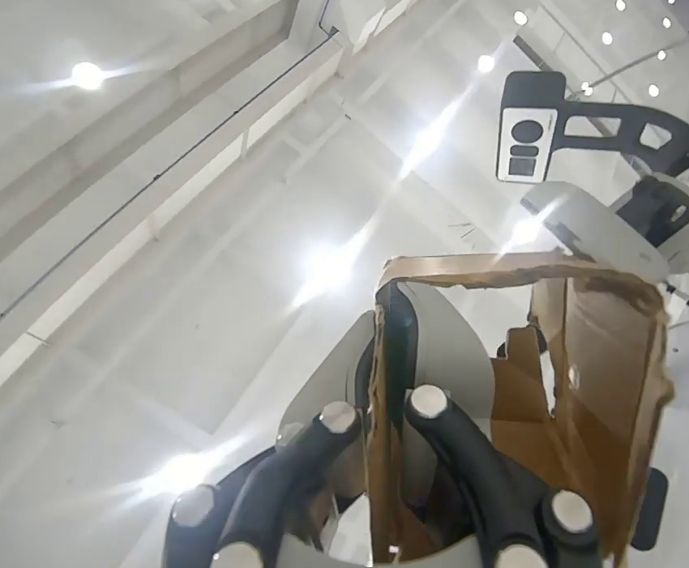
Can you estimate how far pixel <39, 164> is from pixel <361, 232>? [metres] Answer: They're about 2.95 m apart.
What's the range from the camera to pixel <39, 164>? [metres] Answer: About 3.29 m from the camera.
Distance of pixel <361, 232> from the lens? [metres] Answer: I'd estimate 4.33 m.
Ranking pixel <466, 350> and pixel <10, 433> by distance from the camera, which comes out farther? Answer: I think pixel <10, 433>.
